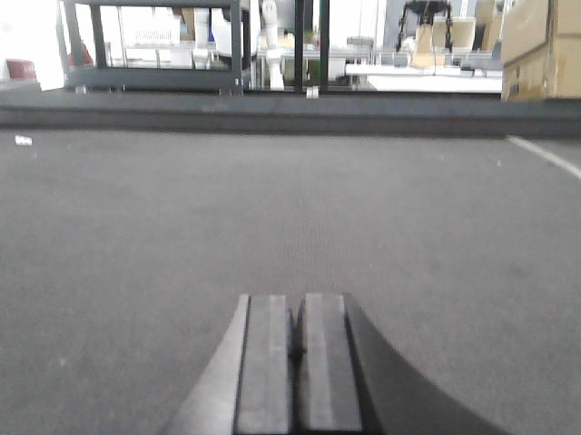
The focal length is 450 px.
Depth to the point at (212, 172), please.
A. 18.3 centimetres B. 36.6 centimetres C. 73.2 centimetres
C
Depth to the point at (358, 347), please.
A. 4.3 centimetres B. 9.1 centimetres
B
Depth to the point at (295, 257), please.
A. 76.5 centimetres B. 27.8 centimetres C. 46.1 centimetres D. 16.8 centimetres
C
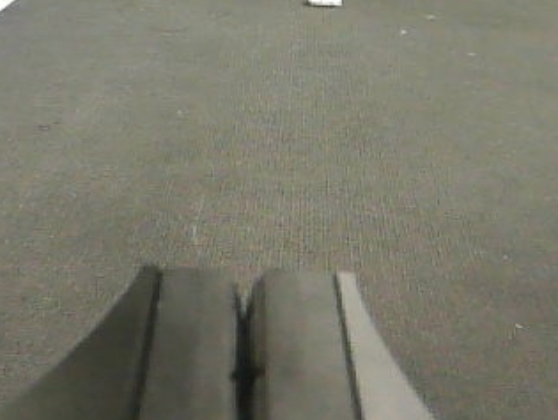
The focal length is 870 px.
Depth to the point at (305, 98), please.
A. 8.5 centimetres B. 31.6 centimetres C. 16.3 centimetres D. 61.0 centimetres
D
Depth to the point at (192, 34), please.
A. 73.8 centimetres B. 330.1 centimetres C. 156.1 centimetres D. 698.2 centimetres
A
Depth to the point at (78, 335), please.
A. 34.5 centimetres B. 24.6 centimetres C. 48.5 centimetres D. 68.1 centimetres
A
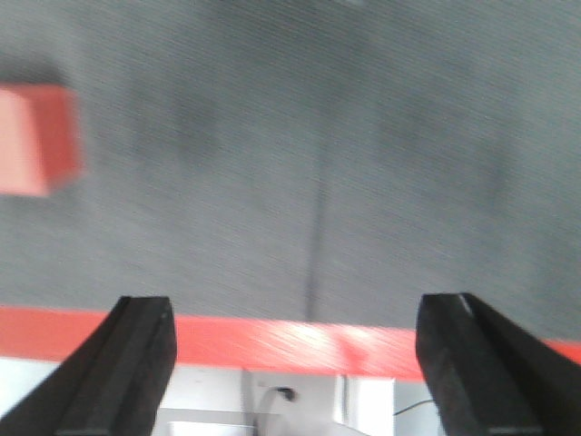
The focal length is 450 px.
Depth to the point at (448, 402), please.
A. 9.7 centimetres B. 16.8 centimetres
A
Depth to the point at (49, 33), please.
A. 17.7 centimetres B. 30.6 centimetres C. 10.2 centimetres
A
Depth to the point at (251, 169), please.
A. 38.7 centimetres B. 18.8 centimetres
B
